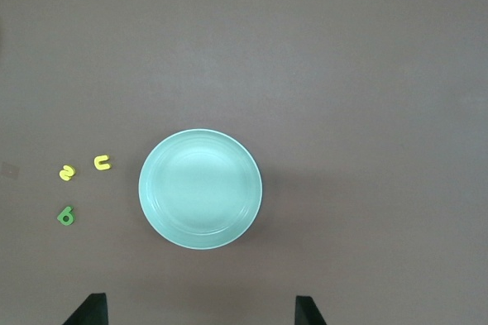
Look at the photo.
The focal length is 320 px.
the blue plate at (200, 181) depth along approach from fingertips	373 millimeters
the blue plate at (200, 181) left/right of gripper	Left
